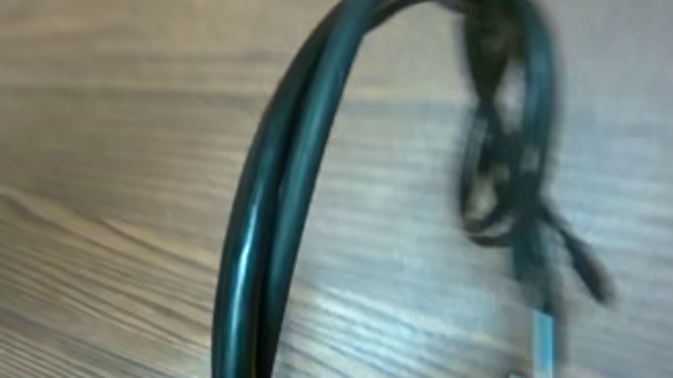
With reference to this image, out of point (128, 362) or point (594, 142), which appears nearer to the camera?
point (594, 142)

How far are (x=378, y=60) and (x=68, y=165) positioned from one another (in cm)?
20.0

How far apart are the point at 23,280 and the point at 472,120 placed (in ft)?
0.92

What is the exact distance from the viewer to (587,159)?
340 millimetres

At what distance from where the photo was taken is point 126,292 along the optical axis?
1.242ft

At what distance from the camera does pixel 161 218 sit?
382 millimetres

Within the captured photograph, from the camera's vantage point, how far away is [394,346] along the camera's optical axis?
343 mm

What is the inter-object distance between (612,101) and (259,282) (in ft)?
0.98

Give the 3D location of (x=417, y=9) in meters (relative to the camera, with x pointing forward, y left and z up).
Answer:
(0.371, -0.043, 0.099)

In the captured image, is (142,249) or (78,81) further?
(78,81)

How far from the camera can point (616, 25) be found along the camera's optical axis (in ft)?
1.14

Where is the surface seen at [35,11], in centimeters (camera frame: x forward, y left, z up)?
(42.7, 20.3, 12.0)

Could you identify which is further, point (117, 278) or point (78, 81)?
point (78, 81)

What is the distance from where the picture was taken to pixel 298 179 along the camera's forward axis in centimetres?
9.2

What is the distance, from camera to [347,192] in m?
0.36

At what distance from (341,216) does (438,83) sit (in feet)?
0.29

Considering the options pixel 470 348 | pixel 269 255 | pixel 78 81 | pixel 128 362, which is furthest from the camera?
pixel 78 81

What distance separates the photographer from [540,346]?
0.33 m

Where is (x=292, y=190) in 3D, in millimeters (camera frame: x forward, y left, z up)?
(91, 6, 0)

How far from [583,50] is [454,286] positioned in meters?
0.14

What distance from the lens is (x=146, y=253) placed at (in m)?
0.38

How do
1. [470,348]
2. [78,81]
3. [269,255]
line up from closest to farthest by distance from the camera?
[269,255] → [470,348] → [78,81]

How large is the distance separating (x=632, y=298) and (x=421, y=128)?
12.8 cm
